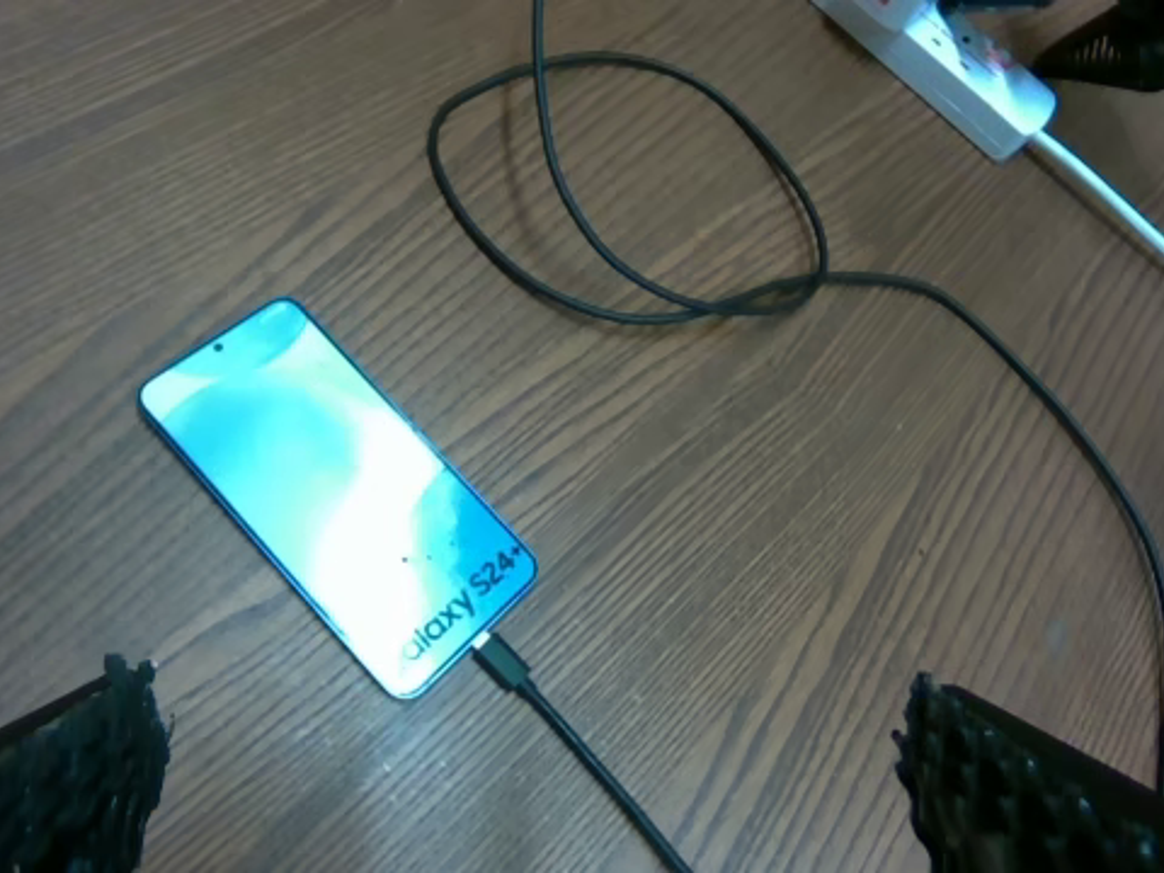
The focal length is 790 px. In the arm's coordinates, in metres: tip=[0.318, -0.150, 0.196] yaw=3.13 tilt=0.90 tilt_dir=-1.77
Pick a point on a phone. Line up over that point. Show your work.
Phone: pixel (389, 544)
Where the gripper would land: (398, 761)
Error right in the picture ≈ -0.010 m
Error up in the picture ≈ 0.076 m
Picture right, in the arm's axes = (cos(yaw), sin(yaw)) = (cos(3.13), sin(3.13)) = (-1.000, 0.012)
Picture up, in the arm's axes = (-sin(yaw), cos(yaw)) = (-0.012, -1.000)
Move = error right × picture right + error up × picture up = -0.010 × (-1.000, 0.012) + 0.076 × (-0.012, -1.000) = (0.009, -0.076) m
Target = tip + move = (0.318, -0.150) + (0.009, -0.076) = (0.327, -0.226) m
Length of the move = √(0.009² + (-0.076)²) = 0.077 m
Lined up before the move (within 0.02 m)? 0.077 ≥ 0.02, so no
